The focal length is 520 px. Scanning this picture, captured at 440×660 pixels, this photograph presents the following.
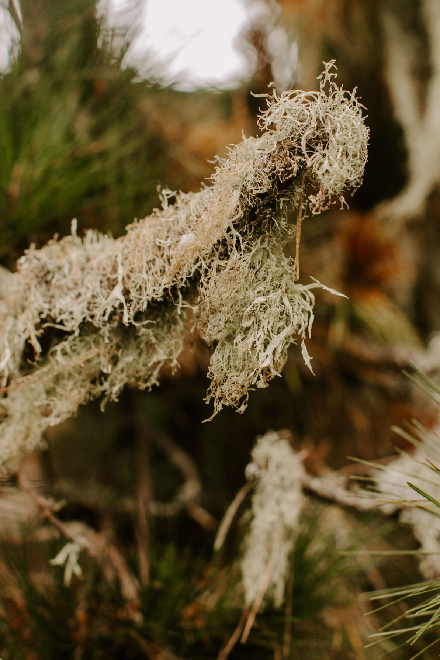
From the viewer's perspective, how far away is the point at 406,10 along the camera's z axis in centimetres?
87

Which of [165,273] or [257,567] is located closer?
[165,273]

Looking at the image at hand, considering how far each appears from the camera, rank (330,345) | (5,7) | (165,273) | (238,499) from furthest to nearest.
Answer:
(330,345)
(5,7)
(238,499)
(165,273)

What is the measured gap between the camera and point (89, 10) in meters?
0.57

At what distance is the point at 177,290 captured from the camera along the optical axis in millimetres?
282

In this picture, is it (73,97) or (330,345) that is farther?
(330,345)

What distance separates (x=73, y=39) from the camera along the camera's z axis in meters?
0.55

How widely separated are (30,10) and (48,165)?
0.25 meters

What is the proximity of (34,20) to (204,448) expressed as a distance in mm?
696

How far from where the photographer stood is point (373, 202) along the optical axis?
797 millimetres

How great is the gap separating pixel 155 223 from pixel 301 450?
0.41m

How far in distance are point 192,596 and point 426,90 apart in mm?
822

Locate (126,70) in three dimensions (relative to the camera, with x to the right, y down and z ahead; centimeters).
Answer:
(-11, -30, 57)

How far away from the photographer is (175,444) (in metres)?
0.93

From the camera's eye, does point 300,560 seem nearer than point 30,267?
No

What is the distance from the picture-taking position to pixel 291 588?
469mm

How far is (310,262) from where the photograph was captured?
661 millimetres

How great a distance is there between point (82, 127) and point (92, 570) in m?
0.43

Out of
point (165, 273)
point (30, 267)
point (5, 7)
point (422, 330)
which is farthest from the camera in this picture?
point (422, 330)

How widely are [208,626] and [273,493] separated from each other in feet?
0.42

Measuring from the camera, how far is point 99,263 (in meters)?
0.29

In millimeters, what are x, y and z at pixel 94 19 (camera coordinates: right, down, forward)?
(-145, -358, 577)

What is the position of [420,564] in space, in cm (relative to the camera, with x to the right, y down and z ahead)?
(18, 21, 50)
